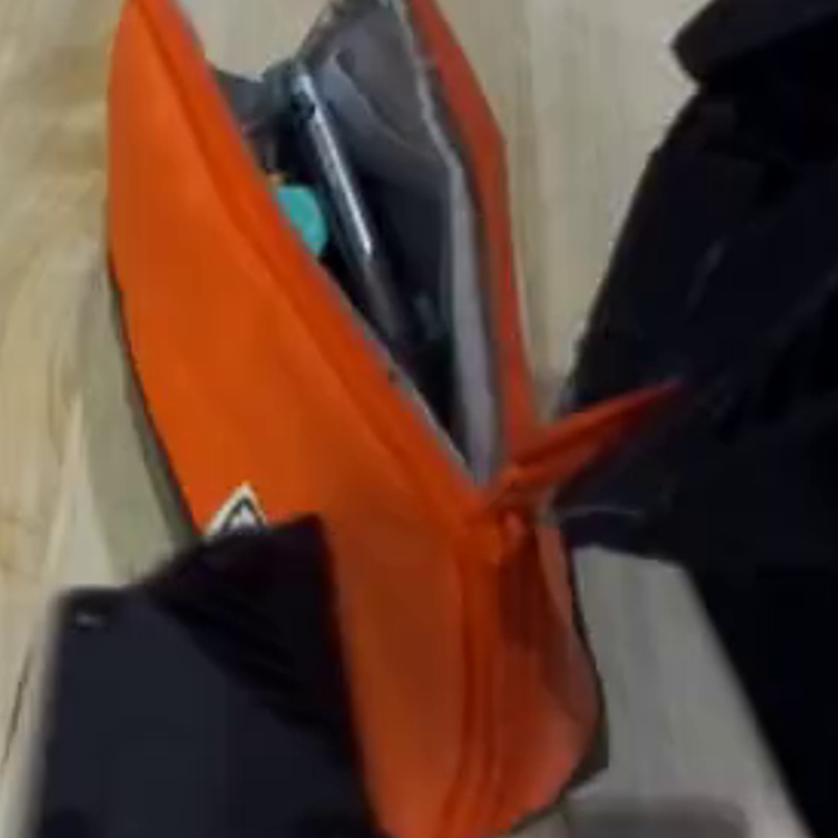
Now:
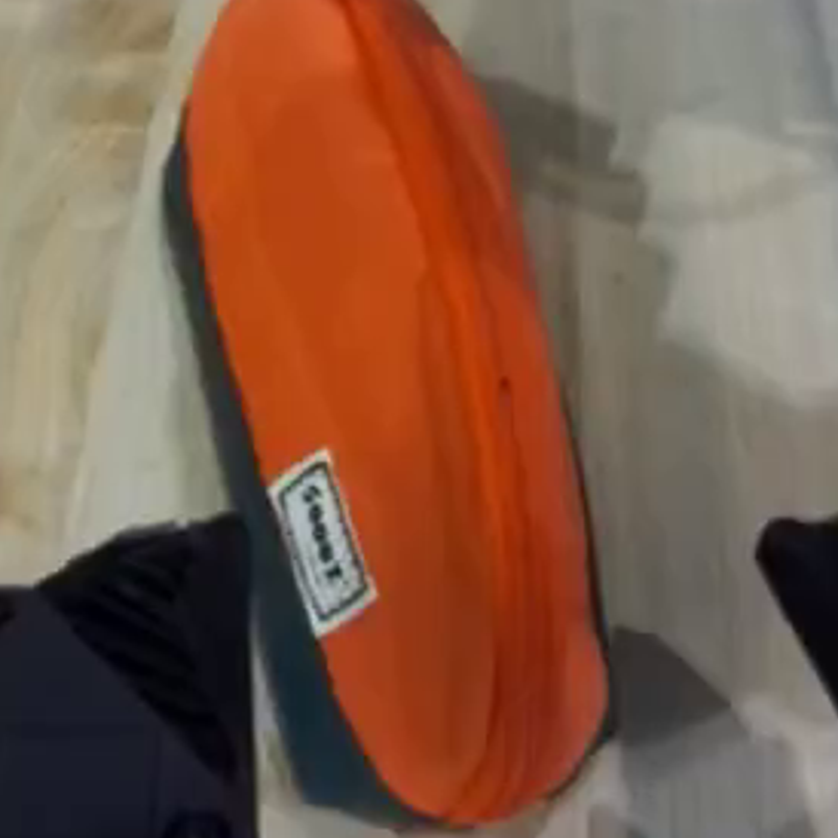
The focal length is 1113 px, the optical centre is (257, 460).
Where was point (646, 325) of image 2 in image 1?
hidden
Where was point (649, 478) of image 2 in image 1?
hidden
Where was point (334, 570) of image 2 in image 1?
moved
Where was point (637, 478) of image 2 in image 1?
hidden
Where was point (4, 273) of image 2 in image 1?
out of view
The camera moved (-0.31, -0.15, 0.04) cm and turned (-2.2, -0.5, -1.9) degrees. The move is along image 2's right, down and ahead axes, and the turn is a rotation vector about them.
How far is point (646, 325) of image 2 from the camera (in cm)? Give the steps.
In image 1: hidden, so can't triangulate
Depth by eye ≈ 32.8 cm
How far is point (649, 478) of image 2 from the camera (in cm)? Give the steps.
In image 1: hidden, so can't triangulate
Depth by eye ≈ 30.3 cm
